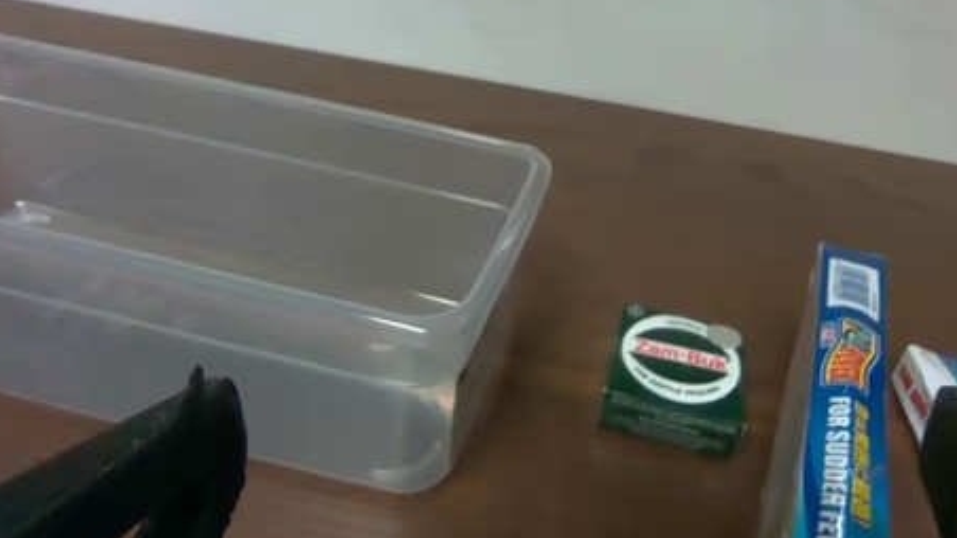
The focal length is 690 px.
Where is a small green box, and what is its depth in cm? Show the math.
Pixel: (676, 388)
Opposite edges: (611, 365), (743, 397)
Apparent size = √((743 − 611)² + (397 − 365)²) = 136 px
Real size ≈ 5.9 cm
Distance from the camera = focal length × real size ÷ apparent size = 690 × 5.9 ÷ 136 = 29.9 cm
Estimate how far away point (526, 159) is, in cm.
30.3
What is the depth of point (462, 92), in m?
0.591
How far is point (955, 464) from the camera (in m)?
0.088
